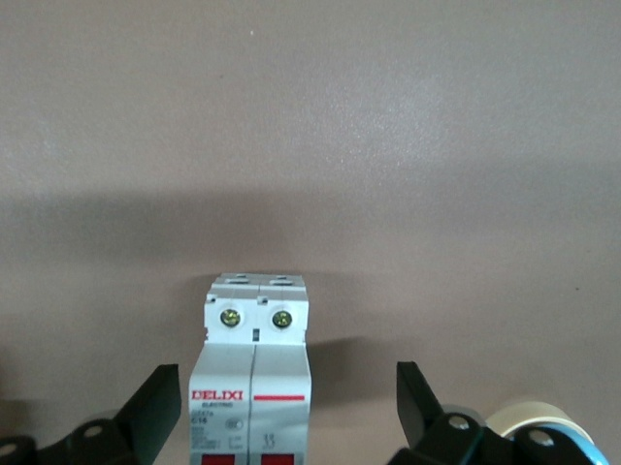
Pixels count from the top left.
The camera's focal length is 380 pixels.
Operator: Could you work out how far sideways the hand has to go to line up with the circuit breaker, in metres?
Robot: 0.007 meters to the left
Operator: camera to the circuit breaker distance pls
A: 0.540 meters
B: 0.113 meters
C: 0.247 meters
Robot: B
